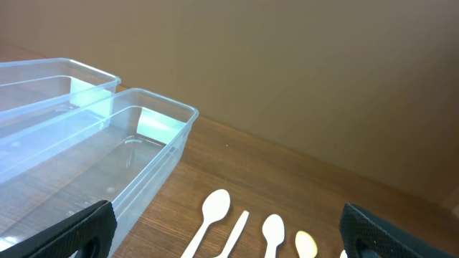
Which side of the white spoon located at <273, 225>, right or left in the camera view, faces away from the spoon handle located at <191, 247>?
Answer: right
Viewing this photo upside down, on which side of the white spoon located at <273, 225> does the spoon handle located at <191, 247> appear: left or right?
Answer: right
